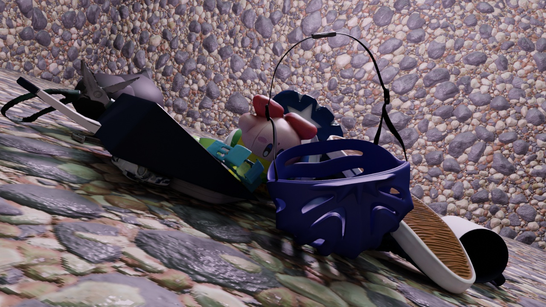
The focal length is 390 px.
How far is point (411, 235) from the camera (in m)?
0.501
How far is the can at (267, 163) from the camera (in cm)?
61.1
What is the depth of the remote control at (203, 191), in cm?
54.4
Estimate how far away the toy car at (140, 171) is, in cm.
47.5
